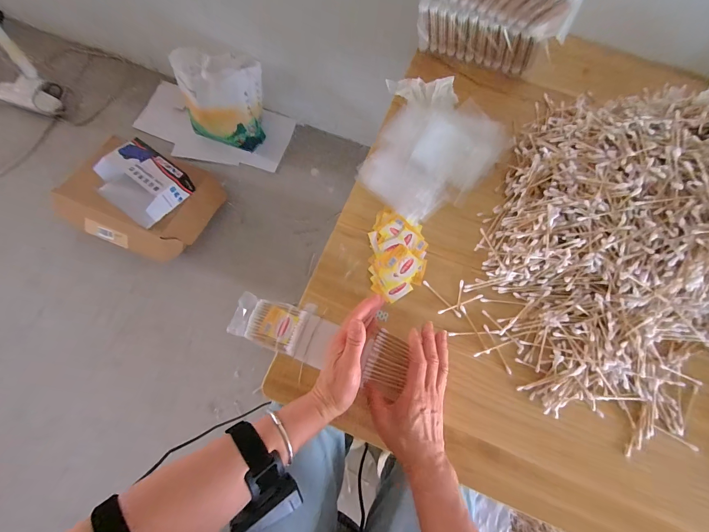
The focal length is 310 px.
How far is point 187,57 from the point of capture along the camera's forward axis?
1192 millimetres

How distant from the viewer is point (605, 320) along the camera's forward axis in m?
0.453

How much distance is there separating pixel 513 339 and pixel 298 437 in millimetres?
328

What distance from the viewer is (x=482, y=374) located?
44.6 cm

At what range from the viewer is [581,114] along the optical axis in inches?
19.99

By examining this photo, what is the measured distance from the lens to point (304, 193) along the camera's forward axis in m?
1.377

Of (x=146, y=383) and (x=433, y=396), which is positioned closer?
(x=433, y=396)

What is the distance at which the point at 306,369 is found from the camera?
0.448 metres

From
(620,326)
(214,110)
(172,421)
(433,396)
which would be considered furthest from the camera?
(214,110)

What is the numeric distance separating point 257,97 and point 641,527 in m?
1.505

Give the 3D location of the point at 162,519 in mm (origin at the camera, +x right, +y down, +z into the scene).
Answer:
(-153, 202, 251)

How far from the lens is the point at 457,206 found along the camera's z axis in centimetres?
53.0

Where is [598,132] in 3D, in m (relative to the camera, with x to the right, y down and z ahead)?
(0.364, -0.199, 0.470)

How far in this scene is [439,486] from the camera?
33.9 cm

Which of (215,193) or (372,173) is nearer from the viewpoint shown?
(372,173)

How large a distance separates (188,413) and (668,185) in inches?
53.61

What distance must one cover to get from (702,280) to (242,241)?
140.7 cm

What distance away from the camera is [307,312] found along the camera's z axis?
459 mm

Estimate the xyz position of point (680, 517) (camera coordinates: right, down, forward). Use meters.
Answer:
(0.425, 0.328, 0.411)

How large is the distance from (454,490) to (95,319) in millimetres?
1829

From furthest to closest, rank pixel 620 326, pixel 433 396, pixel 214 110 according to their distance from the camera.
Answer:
1. pixel 214 110
2. pixel 620 326
3. pixel 433 396

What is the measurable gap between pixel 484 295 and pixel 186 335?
110.7 cm

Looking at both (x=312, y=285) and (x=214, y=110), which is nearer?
(x=312, y=285)
